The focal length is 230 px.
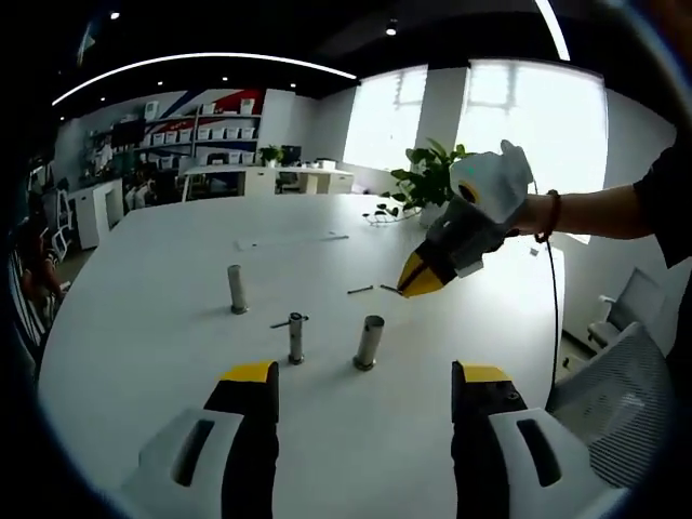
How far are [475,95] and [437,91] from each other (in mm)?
557

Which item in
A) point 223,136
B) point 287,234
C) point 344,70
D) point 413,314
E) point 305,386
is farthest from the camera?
point 223,136

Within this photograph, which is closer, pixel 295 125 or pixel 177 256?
pixel 177 256

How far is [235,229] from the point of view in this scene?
54.4 cm

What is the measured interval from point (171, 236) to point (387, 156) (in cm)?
351.1

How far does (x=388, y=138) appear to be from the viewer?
3.321 m

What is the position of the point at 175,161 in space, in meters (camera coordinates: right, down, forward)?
(-3.831, -2.120, 3.255)

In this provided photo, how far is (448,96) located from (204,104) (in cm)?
484.3

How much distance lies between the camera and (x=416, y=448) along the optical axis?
0.152m

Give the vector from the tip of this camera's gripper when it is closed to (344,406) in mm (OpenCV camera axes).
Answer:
(-18, 78, 74)

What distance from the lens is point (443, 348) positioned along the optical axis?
0.283 meters

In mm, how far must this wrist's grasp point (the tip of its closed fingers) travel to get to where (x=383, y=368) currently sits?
142

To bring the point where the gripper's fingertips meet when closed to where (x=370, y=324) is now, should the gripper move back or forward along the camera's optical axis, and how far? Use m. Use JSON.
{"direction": "forward", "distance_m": 0.098}

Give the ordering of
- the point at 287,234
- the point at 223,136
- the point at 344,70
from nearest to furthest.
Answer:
the point at 287,234 → the point at 344,70 → the point at 223,136

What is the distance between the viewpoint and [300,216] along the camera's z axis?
733 mm

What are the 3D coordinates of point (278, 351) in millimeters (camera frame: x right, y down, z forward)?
(-92, 101, 235)

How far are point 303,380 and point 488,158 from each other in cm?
28.0

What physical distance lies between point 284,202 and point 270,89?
5.246 m

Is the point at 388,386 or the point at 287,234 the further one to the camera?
the point at 287,234

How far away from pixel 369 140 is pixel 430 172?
3.446 meters

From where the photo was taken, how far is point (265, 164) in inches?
116.81

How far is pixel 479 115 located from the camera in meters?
2.039

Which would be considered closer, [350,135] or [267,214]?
[267,214]

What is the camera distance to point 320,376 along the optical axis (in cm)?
21.7

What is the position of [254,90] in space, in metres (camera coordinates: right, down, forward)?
(-2.503, -4.125, 3.862)

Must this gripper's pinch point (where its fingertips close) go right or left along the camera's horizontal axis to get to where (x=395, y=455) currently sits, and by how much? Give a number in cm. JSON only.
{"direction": "right", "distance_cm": 2.7}

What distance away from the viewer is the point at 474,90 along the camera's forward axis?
1.973 meters
